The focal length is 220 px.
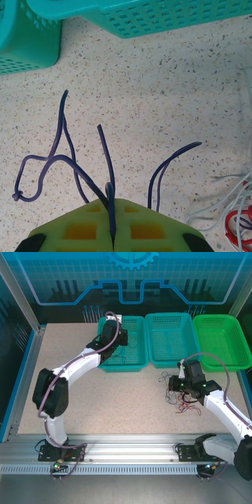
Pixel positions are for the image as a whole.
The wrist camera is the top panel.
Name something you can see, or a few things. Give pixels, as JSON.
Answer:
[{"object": "dark blue cable", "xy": [62, 158]}]

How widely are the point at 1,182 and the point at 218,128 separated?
0.261 m

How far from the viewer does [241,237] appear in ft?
0.593

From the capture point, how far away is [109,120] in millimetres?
234

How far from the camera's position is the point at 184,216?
19.7 cm

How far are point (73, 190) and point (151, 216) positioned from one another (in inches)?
7.05

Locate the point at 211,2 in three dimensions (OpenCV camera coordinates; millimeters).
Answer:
(64, -93, 170)

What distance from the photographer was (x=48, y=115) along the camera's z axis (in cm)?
26.1

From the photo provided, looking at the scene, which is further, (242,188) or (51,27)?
(51,27)

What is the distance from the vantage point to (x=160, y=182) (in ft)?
0.682

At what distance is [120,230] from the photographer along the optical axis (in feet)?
0.212

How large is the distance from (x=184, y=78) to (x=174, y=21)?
52mm

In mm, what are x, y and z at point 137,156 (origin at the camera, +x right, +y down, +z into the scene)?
(11, 30, 219)

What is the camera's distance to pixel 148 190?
0.210m

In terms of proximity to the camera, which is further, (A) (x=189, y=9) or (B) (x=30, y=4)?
(A) (x=189, y=9)

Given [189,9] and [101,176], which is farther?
[101,176]

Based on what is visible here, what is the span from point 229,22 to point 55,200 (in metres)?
0.253

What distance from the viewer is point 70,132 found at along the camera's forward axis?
0.812ft
